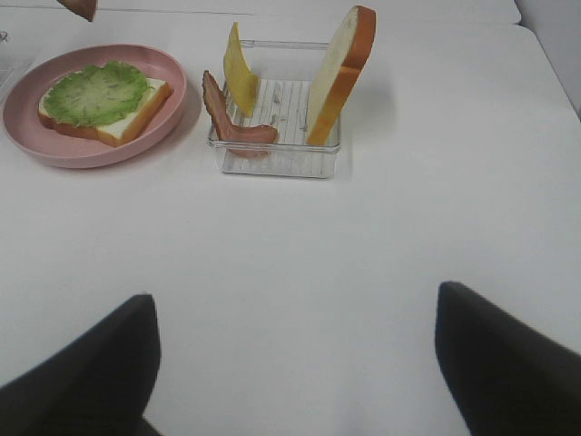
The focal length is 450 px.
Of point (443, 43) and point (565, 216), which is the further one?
point (443, 43)

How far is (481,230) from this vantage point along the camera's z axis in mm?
433

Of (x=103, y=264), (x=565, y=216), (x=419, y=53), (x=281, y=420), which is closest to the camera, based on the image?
(x=281, y=420)

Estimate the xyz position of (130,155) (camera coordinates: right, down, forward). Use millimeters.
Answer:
(-170, -48, 485)

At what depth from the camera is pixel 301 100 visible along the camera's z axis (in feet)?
1.851

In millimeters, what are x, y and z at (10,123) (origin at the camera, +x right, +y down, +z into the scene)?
(-308, -86, 504)

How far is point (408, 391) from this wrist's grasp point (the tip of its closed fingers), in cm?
25.9

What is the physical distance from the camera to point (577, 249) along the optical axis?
41.9cm

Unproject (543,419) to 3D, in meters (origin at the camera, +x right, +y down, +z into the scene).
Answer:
(0.041, 0.036, 0.075)

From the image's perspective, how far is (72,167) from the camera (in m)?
0.474

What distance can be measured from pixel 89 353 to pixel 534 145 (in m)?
0.530

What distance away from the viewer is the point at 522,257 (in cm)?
41.4

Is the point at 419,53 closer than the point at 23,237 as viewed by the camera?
No

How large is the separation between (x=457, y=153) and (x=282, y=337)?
0.933ft

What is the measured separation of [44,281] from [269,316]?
20.2 cm

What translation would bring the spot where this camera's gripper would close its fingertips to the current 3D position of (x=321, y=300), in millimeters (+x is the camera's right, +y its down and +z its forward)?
(27, 53, 267)

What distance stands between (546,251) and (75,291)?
0.421 m

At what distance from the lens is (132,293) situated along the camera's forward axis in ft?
1.291

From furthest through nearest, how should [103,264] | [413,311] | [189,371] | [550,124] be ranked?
[550,124], [103,264], [413,311], [189,371]

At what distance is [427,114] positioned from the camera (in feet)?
1.782

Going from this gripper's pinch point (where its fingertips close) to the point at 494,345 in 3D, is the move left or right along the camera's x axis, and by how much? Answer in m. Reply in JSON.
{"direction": "right", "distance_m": 0.040}

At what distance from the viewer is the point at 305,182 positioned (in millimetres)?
476

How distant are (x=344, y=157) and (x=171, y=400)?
0.292 m

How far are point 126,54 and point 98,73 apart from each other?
2.11 inches

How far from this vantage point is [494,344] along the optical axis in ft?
0.298

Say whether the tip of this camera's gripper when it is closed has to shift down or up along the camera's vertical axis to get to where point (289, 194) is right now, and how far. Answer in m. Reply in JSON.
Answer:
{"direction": "up", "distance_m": 0.037}

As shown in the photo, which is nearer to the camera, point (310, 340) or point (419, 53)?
point (310, 340)
